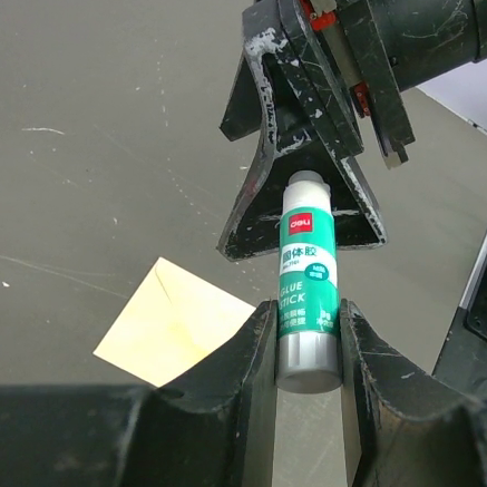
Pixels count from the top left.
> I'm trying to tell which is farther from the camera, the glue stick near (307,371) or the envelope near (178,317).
The envelope.
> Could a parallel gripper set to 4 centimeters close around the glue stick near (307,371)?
Yes.
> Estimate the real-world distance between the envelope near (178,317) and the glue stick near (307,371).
About 12.9 inches.
